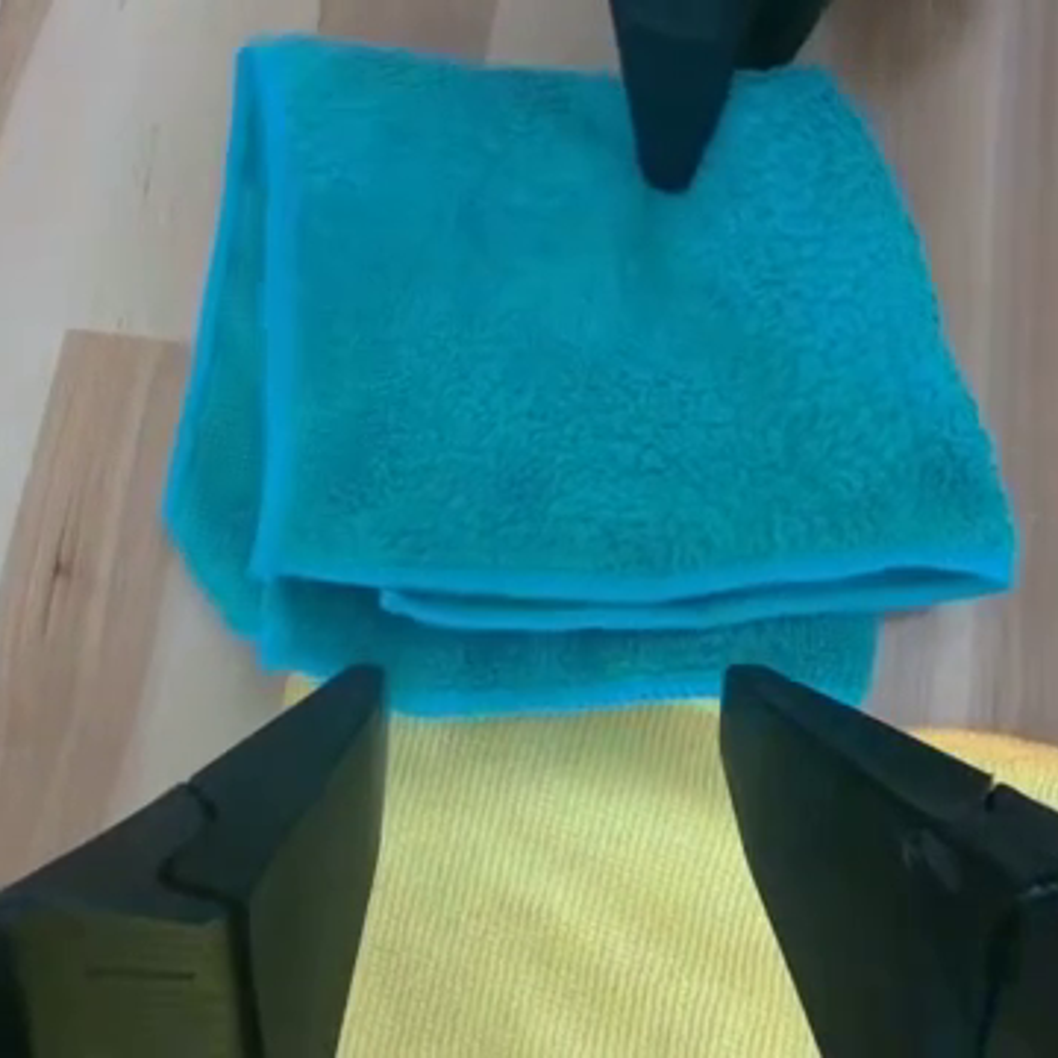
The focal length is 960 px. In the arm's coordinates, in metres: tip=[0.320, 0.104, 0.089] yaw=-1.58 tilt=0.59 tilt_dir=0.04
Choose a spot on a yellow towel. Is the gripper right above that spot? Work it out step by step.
Yellow towel: at (568, 938)
Going straight down, the gripper lands at: (532, 729)
Gap right in the image ≈ 0.007 m
Gap up in the image ≈ -0.043 m
Image right, in the arm's axes = (cos(yaw), sin(yaw)) = (cos(-1.58), sin(-1.58)) = (-0.009, -1.000)
Image up, in the arm's axes = (-sin(yaw), cos(yaw)) = (1.000, -0.009)
Move = gap right × image right + gap up × image up = 0.007 × (-0.009, -1.000) + (-0.043) × (1.000, -0.009) = (-0.043, -0.007) m
Target = tip + move = (0.320, 0.104) + (-0.043, -0.007) = (0.277, 0.097) m
Length of the move = √((-0.043)² + (-0.007)²) = 0.044 m
Lined up (within 0.02 m)? 0.044 ≥ 0.02, so no
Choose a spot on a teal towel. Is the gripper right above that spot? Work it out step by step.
Teal towel: at (583, 454)
Going straight down, the gripper lands at: (532, 729)
Gap right in the image ≈ 0.010 m
Gap up in the image ≈ 0.051 m
Image right, in the arm's axes = (cos(yaw), sin(yaw)) = (cos(-1.58), sin(-1.58)) = (-0.009, -1.000)
Image up, in the arm's axes = (-sin(yaw), cos(yaw)) = (1.000, -0.009)
Move = gap right × image right + gap up × image up = 0.010 × (-0.009, -1.000) + 0.051 × (1.000, -0.009) = (0.051, -0.010) m
Target = tip + move = (0.320, 0.104) + (0.051, -0.010) = (0.371, 0.094) m
Length of the move = √(0.051² + (-0.010)²) = 0.052 m
Lined up (within 0.02 m)? 0.052 ≥ 0.02, so no
